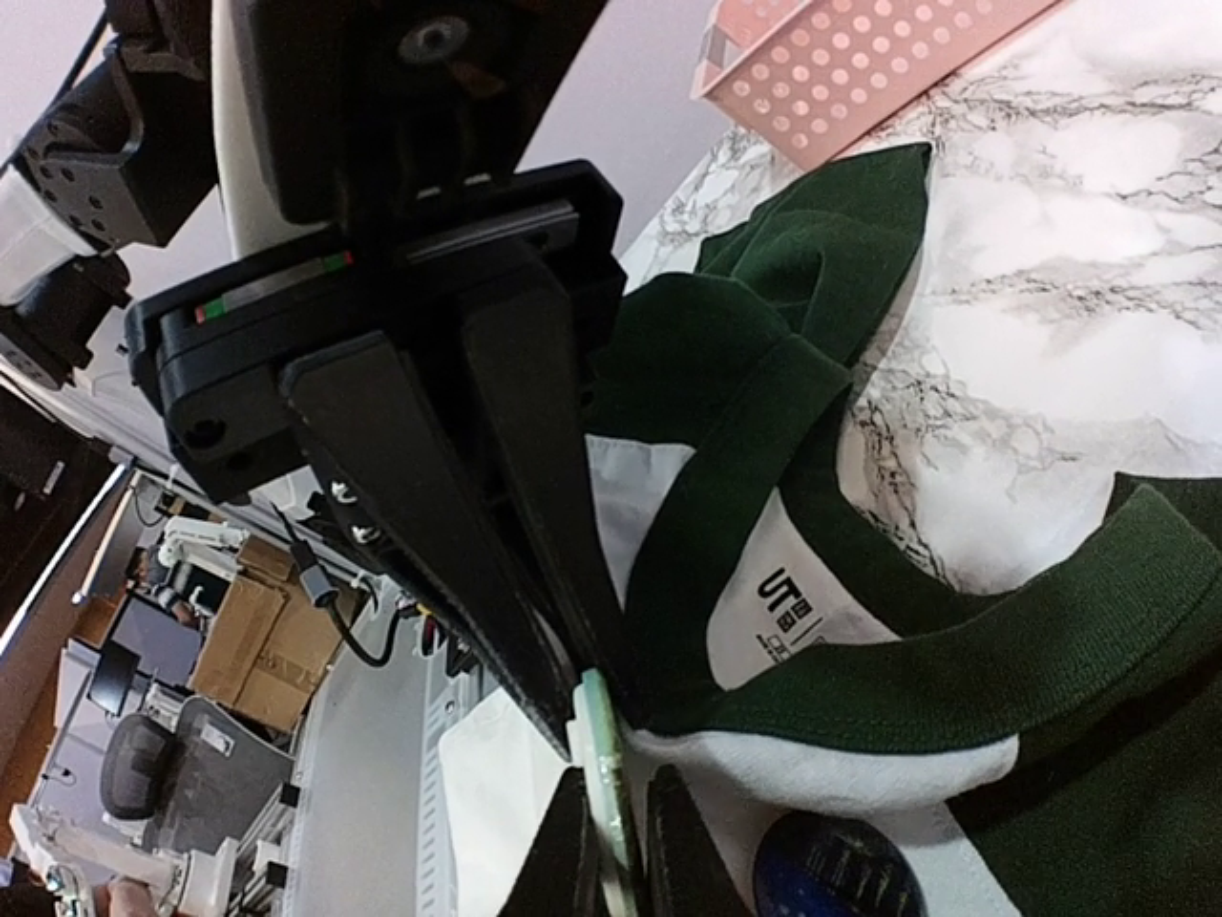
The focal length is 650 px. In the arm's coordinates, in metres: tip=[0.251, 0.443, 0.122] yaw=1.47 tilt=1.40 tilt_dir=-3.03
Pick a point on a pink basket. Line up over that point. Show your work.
Pink basket: pixel (808, 71)
Spot straight below the gripper: (788, 826)
Offset right in the image ≈ 0.116 m
Offset up in the image ≈ 0.317 m
Image right, in the arm's axes = (cos(yaw), sin(yaw)) = (cos(1.47), sin(1.47)) = (0.101, 0.995)
Image up, in the arm's axes = (-sin(yaw), cos(yaw)) = (-0.995, 0.101)
Move = offset right × image right + offset up × image up = 0.116 × (0.101, 0.995) + 0.317 × (-0.995, 0.101) = (-0.304, 0.147) m
Goal = tip + move = (0.251, 0.443) + (-0.304, 0.147) = (-0.053, 0.590) m
Distance to move = √((-0.304)² + 0.147²) = 0.338 m
Lined up to begin with (within 0.02 m)? 0.338 ≥ 0.02, so no
